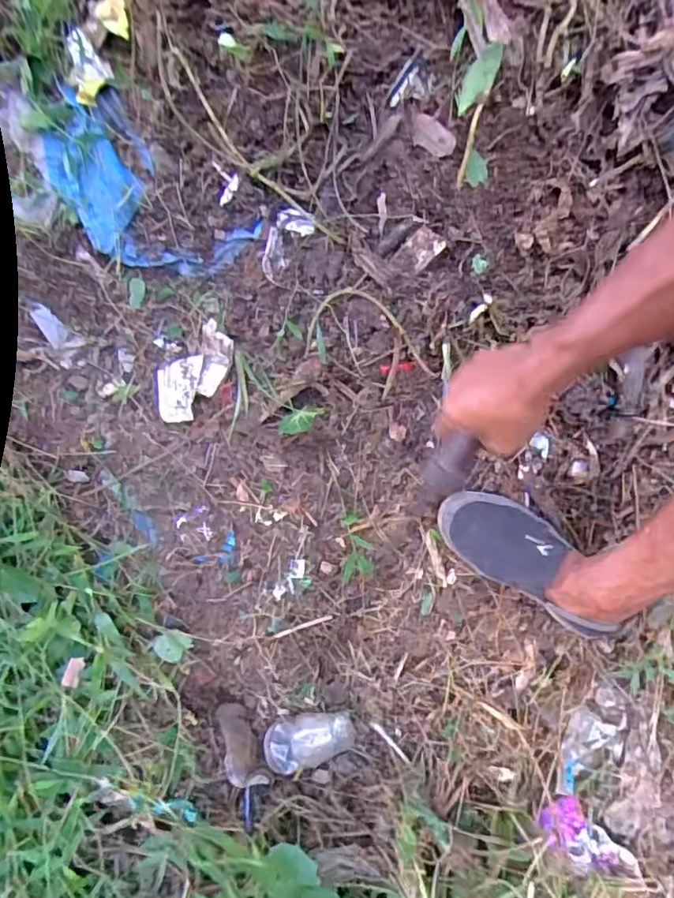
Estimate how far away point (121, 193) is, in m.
0.824
